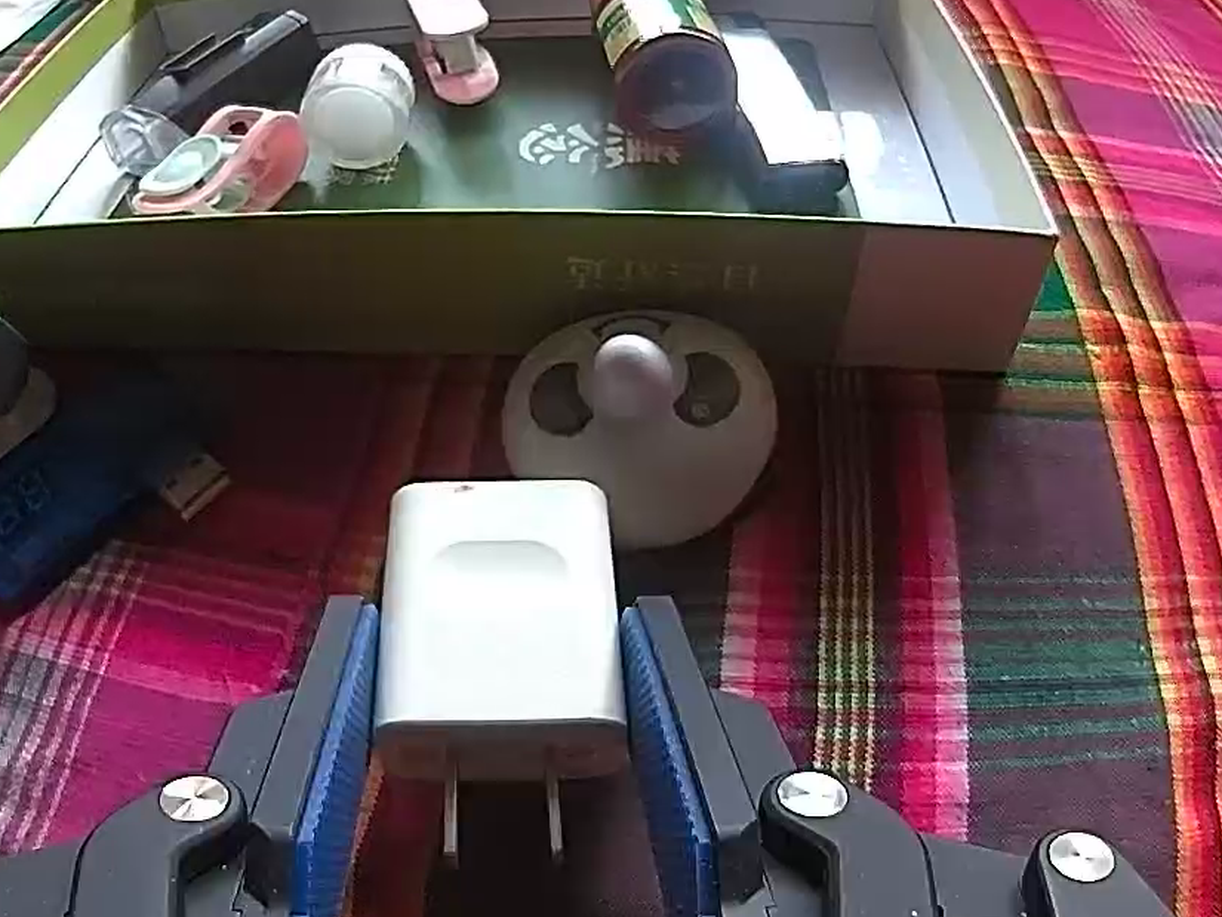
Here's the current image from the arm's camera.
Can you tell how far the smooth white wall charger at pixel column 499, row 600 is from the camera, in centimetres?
The camera is 11.9 cm from the smooth white wall charger at pixel column 499, row 600.
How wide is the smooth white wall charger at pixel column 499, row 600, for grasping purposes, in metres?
Looks like 0.031 m.
